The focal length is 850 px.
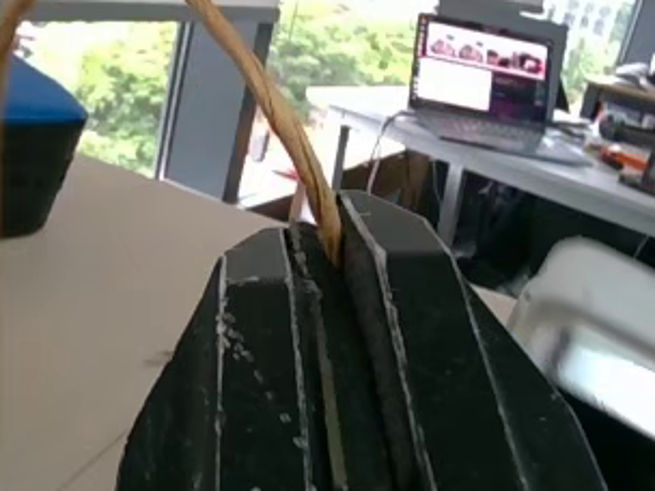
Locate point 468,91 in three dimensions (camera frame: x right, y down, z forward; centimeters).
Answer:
(24.7, -27.5, 152.0)

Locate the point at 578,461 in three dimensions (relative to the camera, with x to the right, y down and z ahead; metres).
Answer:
(0.017, 0.015, 0.063)

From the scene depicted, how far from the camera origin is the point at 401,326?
6.8cm

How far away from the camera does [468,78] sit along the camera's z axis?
151.8 centimetres

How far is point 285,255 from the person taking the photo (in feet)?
0.261

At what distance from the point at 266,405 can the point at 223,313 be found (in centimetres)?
1.1

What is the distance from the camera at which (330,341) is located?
0.072 meters

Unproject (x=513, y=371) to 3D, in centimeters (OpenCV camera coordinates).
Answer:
(1.4, 1.0, 6.7)

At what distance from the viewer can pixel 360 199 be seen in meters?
0.089

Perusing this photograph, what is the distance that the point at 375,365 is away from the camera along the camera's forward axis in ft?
0.223

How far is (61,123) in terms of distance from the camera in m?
0.536

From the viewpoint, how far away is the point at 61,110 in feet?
1.764

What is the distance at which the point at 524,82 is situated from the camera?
1535 millimetres
